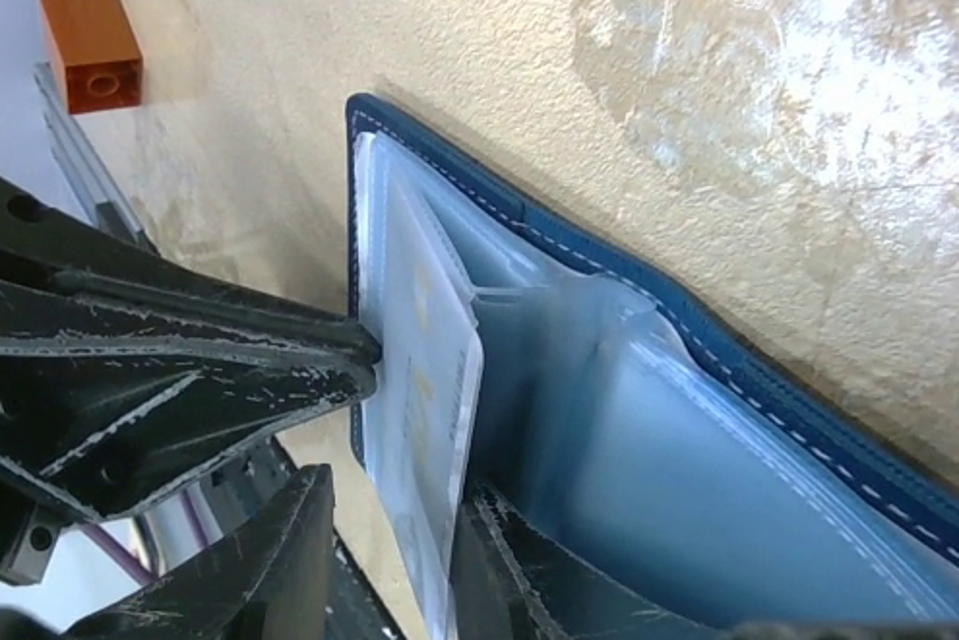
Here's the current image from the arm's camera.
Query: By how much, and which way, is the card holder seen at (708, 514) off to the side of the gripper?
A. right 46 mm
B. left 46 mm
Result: A
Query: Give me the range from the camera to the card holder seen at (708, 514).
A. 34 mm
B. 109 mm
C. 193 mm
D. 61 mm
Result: B
